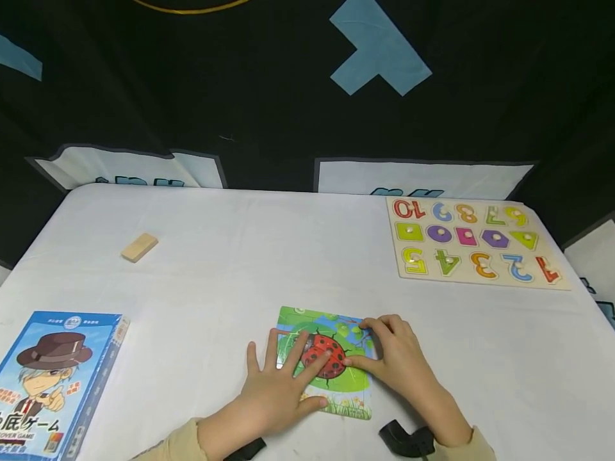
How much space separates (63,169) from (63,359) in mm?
416

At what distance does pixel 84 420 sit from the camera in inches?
14.32

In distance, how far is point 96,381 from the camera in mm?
387

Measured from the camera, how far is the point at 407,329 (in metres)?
0.454

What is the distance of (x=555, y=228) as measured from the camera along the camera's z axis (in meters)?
0.652

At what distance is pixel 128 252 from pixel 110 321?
0.493 feet

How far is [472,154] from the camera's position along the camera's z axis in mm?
606

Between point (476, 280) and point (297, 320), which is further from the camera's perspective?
point (476, 280)

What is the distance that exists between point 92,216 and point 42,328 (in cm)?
26.8

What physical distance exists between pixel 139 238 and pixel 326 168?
15.30 inches

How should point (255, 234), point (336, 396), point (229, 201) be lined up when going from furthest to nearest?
point (229, 201) > point (255, 234) > point (336, 396)

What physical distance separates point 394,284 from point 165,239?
0.426m

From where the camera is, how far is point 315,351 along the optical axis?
45.9cm

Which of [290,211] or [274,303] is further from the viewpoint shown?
[290,211]

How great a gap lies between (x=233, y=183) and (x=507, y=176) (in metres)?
0.558

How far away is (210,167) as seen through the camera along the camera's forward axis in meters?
0.625

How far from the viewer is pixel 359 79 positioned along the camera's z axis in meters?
0.467

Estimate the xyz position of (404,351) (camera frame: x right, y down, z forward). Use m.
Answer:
(0.124, 0.174, 0.411)

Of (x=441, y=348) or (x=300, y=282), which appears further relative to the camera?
(x=300, y=282)

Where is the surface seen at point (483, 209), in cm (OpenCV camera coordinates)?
(36.8, -4.8, 68.2)

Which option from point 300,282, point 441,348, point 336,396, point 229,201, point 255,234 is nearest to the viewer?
point 336,396

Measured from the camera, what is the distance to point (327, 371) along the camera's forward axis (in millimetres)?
446

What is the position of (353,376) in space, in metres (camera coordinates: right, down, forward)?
(0.064, 0.228, 0.442)
